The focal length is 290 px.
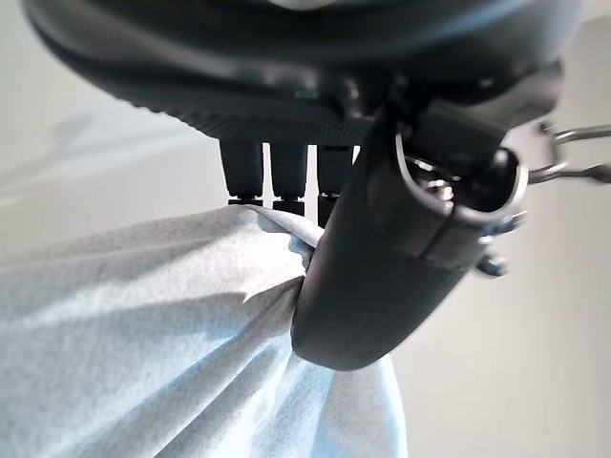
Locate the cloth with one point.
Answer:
(192, 334)

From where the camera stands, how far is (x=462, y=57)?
4.5 cm

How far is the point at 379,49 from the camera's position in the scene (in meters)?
0.045

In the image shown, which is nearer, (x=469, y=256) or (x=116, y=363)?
(x=469, y=256)

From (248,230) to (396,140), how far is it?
0.083 metres

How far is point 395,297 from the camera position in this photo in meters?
0.071

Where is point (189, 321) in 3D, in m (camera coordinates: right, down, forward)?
(-0.047, 0.030, 0.106)

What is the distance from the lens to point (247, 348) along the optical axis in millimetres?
106

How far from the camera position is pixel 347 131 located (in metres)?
0.069

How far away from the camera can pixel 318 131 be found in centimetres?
7.0

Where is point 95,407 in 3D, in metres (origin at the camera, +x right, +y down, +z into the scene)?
(-0.073, 0.055, 0.094)

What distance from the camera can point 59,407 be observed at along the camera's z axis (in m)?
0.090

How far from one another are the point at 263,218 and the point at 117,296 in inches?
2.38

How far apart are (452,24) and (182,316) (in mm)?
111

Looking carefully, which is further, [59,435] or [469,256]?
[59,435]

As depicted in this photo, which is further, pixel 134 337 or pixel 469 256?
pixel 134 337

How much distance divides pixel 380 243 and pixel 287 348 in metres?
0.075

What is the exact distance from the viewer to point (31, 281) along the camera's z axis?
0.339 ft
